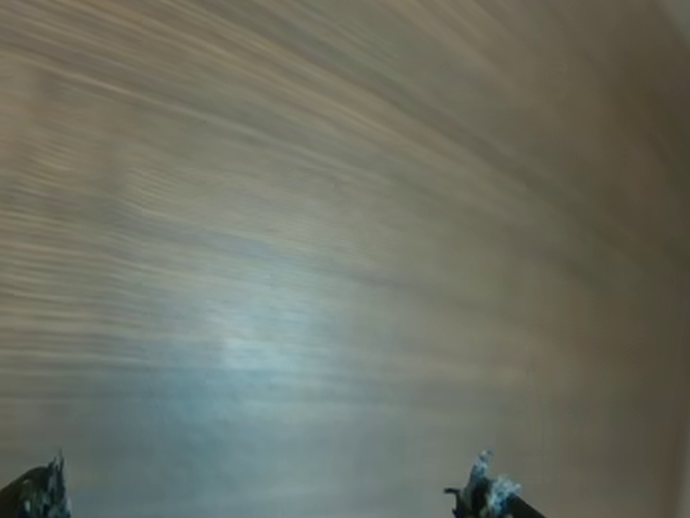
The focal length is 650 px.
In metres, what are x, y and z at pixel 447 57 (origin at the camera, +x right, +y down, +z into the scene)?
(0.061, -0.123, 0.409)

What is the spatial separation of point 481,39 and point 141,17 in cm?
25.5

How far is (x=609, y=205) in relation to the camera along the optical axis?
621 millimetres

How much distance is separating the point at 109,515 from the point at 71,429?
1.68 inches

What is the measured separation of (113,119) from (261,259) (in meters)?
0.096

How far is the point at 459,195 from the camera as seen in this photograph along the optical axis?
0.431m

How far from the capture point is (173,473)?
27.5 cm

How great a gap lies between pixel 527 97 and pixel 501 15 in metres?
0.065

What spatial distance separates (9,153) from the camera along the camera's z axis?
21.3 cm

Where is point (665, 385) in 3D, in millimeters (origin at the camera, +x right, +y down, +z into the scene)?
(369, 147, 794)

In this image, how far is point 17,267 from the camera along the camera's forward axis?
218mm

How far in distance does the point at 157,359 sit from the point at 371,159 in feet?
0.540

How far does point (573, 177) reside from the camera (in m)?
0.557

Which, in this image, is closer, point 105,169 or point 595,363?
point 105,169

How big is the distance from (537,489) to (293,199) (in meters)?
0.374

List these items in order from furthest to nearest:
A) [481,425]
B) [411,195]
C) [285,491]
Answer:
[481,425], [411,195], [285,491]

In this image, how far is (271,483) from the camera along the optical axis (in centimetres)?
32.0

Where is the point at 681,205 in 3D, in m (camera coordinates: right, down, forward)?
(0.377, -0.061, 0.780)

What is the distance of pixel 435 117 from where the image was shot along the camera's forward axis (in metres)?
0.403

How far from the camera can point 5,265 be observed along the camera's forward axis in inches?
8.45

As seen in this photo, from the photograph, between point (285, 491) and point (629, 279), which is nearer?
point (285, 491)

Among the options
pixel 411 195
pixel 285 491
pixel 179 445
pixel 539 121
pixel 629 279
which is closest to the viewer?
pixel 179 445

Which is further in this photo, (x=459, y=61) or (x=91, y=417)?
(x=459, y=61)
